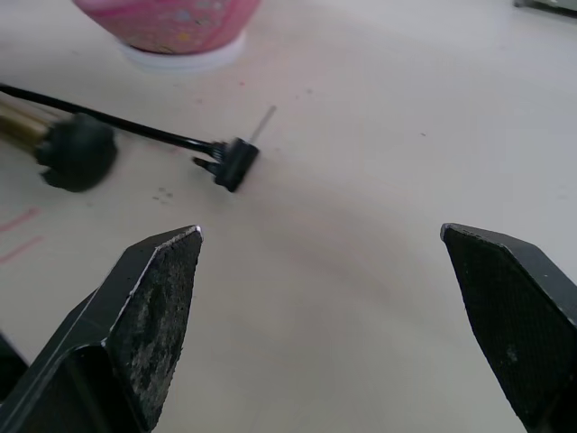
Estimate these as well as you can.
**Question:** depth from camera for the spot at pixel column 493, row 294
[meters] No need to be exact.
**Answer:** 0.08 meters

**Question:** Which one is less deep in the scene, the spot at pixel column 126, row 262 or the spot at pixel column 140, row 43?
**Answer:** the spot at pixel column 126, row 262

**Question:** Which is closer: the spot at pixel column 549, row 327, the spot at pixel column 187, row 234?
**Answer:** the spot at pixel column 549, row 327

